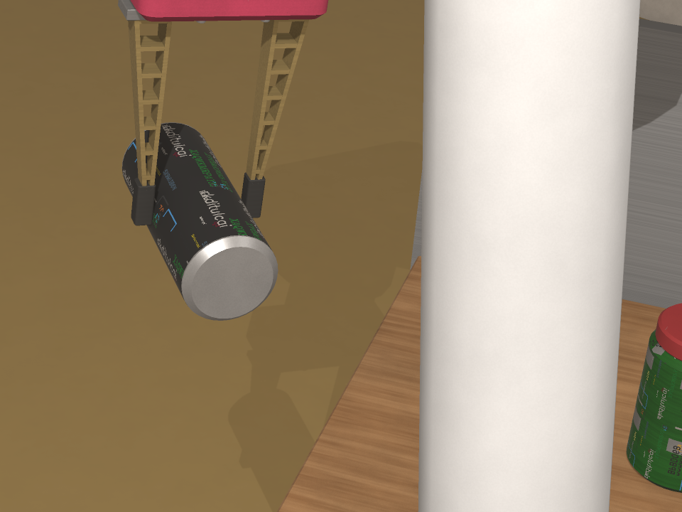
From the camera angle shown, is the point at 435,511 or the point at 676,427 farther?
the point at 676,427

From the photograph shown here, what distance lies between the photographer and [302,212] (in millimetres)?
2994

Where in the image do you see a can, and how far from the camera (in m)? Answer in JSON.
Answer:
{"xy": [204, 227], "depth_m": 0.812}

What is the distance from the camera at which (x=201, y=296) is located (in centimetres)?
81.2

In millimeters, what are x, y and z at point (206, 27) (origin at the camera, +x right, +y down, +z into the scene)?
(-332, -564, 3835)

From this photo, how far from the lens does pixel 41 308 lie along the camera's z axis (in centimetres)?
260.5

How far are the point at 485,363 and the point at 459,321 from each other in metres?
0.019

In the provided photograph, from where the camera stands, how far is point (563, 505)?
0.623 m

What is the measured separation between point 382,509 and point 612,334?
529 millimetres

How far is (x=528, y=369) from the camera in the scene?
1.965 feet

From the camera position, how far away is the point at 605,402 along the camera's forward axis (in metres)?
0.622

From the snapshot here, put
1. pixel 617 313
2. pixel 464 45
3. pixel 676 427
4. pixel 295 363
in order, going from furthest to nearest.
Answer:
1. pixel 295 363
2. pixel 676 427
3. pixel 617 313
4. pixel 464 45

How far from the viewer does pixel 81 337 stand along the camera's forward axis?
8.318 feet

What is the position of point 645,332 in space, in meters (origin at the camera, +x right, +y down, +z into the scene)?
(0.268, 0.067, 1.368)

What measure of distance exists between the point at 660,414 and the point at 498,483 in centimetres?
54.9

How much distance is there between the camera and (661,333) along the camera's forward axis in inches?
44.43

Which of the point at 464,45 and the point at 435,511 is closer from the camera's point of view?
the point at 464,45

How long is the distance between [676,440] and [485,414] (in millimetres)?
566
